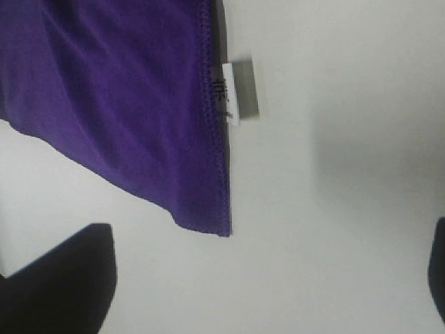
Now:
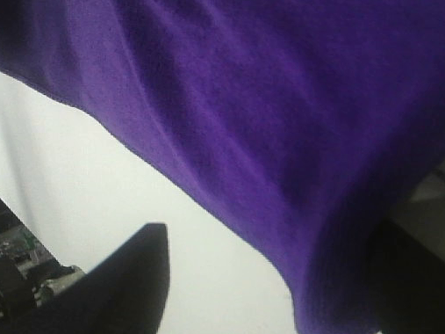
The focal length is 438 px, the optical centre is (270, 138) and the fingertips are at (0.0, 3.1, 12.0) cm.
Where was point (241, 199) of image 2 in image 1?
[130, 164]
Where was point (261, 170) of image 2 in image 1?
[136, 138]
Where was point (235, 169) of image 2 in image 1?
[124, 144]
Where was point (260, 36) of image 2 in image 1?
[125, 54]
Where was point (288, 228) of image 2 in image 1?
[155, 172]
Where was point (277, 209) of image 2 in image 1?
[147, 162]
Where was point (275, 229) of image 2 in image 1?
[149, 177]
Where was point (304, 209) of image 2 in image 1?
[159, 156]
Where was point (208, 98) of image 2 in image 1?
[107, 100]
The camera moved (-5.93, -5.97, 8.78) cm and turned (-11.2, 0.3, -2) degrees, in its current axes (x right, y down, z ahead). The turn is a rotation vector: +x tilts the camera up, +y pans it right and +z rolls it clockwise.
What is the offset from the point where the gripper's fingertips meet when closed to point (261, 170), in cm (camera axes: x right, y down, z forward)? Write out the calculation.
Match in image 1: (136, 138)
Lens distortion: small
Corrected for the turn = (136, 138) rotated by (11.2, -0.3, 2) degrees = (132, 46)
Shift in x = 132 − 261 = -129 px
Pixels from centre = 132 − 270 = -138 px
Depth = (focal length × move right − pixels from centre × move ahead) ÷ shift = (438 × (-5.93) − (-138) × 8.78) ÷ (-129) = (-2597.34 − (-1211.64)) ÷ (-129) = -1385.7 ÷ (-129) = 10.7 cm
Right of the camera = (x − centre x) × depth ÷ focal length = (261 − 270) × 10.7 ÷ 438 = -0.2 cm
Down from the camera = (y − centre y) × depth ÷ focal length = (170 − 138) × 10.7 ÷ 438 = 0.8 cm
Offset = (right, down, depth) − fingertips = (-0.2, 0.8, 10.7) − (0.0, 3.1, 12.0) = (-0.2, -2.3, -1.3) cm
Would the fingertips close on that exact spot? no
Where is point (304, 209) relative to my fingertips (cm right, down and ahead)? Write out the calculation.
Match in image 1: (159, 156)
Lens distortion: small
Corrected for the turn = (159, 156) rotated by (11.2, -0.3, 2) degrees = (156, 66)
Shift in x = 156 − 304 = -148 px
Pixels from centre = 156 − 270 = -114 px
Depth = (focal length × move right − pixels from centre × move ahead) ÷ shift = (438 × (-5.93) − (-114) × 8.78) ÷ (-148) = (-2597.34 − (-1000.92)) ÷ (-148) = -1596.42 ÷ (-148) = 10.8 cm
Right of the camera = (x − centre x) × depth ÷ focal length = (304 − 270) × 10.8 ÷ 438 = 0.8 cm
Down from the camera = (y − centre y) × depth ÷ focal length = (209 − 138) × 10.8 ÷ 438 = 1.8 cm
Offset = (right, down, depth) − fingertips = (0.8, 1.8, 10.8) − (0.0, 3.1, 12.0) = (0.8, -1.3, -1.2) cm
Would the fingertips close on that exact spot? maybe
